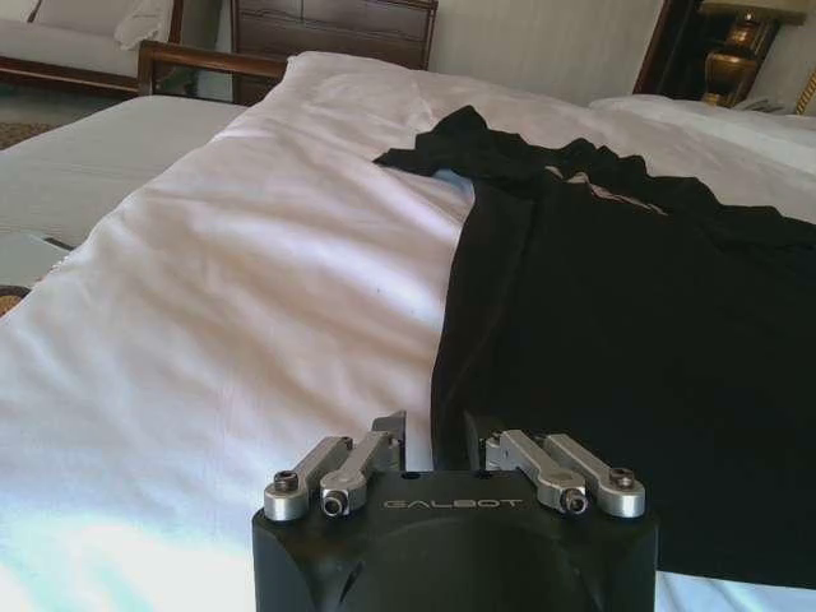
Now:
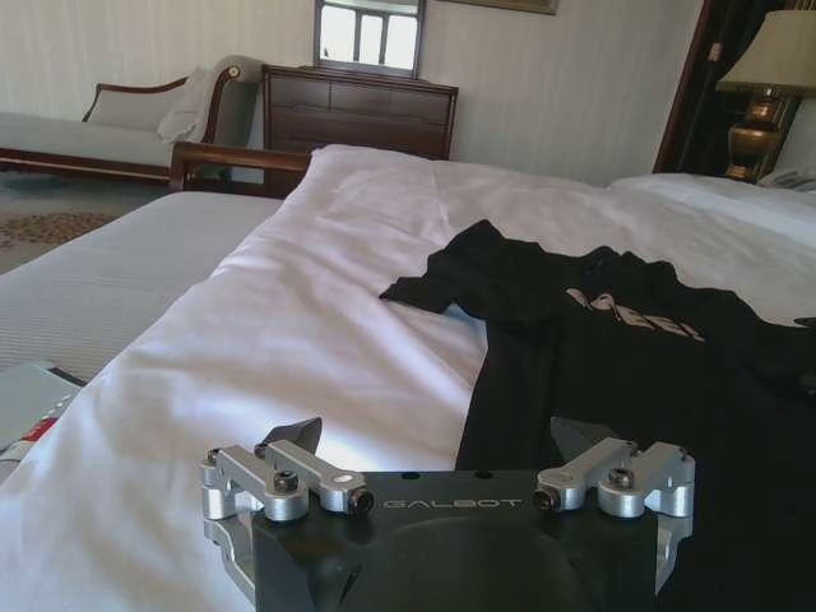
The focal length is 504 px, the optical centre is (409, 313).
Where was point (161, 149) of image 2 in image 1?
[121, 56]
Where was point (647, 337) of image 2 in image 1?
[616, 206]
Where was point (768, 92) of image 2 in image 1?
[748, 17]
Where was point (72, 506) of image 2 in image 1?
[122, 278]
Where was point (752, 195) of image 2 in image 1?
[723, 113]
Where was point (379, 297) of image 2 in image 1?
[373, 162]
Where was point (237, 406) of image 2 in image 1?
[253, 226]
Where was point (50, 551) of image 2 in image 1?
[113, 302]
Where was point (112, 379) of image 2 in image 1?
[132, 204]
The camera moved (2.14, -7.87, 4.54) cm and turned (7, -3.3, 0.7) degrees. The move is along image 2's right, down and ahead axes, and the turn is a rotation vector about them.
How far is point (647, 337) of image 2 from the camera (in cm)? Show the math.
Same point in image 1: (616, 206)
Lens distortion: small
Without the rotation = (616, 206) rotated by (-7, 3.3, -0.7) degrees = (646, 264)
Parallax in y = 264 - 337 = -73 px
Pixels from centre = 264 - 313 = -49 px
Depth = (focal length · move down - pixels from centre · move ahead) / parallax = (504 · (-7.87) - (-49) · 4.54) / (-73) = (-3966.48 - (-222.46)) / (-73) = -3744.02 / (-73) = 51.3 cm
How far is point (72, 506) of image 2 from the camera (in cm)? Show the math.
Same point in image 1: (122, 278)
Lens distortion: small
Without the rotation = (122, 278) rotated by (-7, 3.3, -0.7) degrees = (159, 343)
Parallax in y = 343 - 506 = -163 px
Pixels from centre = 343 - 313 = 30 px
Depth = (focal length · move down - pixels from centre · move ahead) / parallax = (504 · (-7.87) - 30 · 4.54) / (-163) = (-3966.48 - 136.2) / (-163) = -4102.68 / (-163) = 25.2 cm
